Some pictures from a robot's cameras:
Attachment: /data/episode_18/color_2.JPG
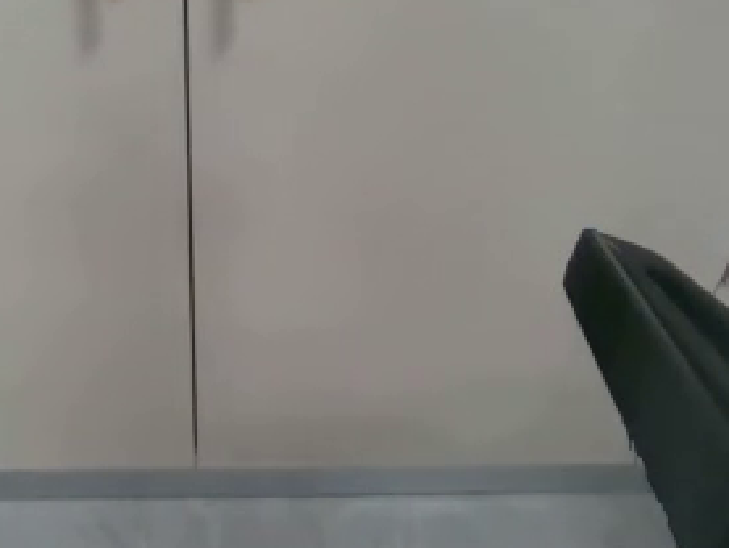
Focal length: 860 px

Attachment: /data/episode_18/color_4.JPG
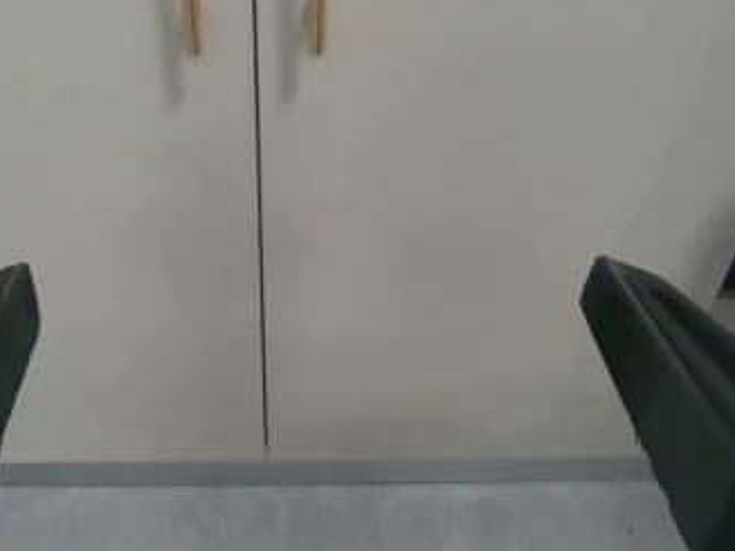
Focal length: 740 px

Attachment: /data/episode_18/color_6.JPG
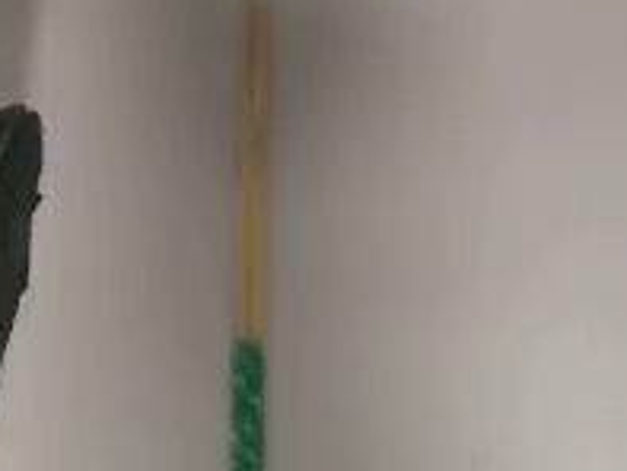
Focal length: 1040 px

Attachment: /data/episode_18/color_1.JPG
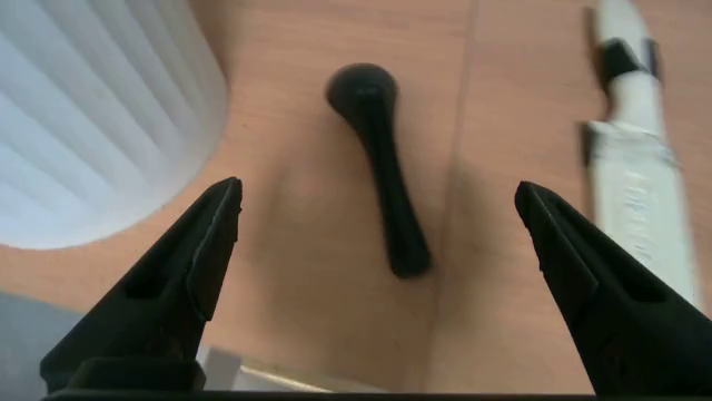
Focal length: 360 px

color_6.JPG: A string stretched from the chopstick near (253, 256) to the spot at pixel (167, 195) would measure 0.049 meters.
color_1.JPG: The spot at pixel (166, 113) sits 0.182 meters from the camera.
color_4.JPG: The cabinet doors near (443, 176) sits 0.598 meters from the camera.
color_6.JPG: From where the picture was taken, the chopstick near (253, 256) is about 0.466 meters away.
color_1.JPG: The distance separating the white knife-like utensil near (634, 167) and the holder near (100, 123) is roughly 0.271 meters.
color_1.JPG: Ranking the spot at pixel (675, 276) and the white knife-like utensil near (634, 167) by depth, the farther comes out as the white knife-like utensil near (634, 167).
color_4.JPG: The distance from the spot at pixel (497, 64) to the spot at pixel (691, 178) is 0.196 meters.
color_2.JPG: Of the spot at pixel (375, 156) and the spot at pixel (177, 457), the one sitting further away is the spot at pixel (177, 457).
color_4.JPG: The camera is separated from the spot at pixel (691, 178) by 0.627 meters.
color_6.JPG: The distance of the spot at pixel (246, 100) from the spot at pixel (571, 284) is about 0.168 meters.
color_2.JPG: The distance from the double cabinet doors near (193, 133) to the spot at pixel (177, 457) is 0.329 meters.
